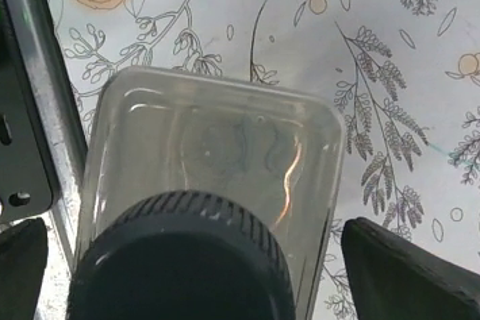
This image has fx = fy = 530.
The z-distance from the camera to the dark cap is 3 inches.
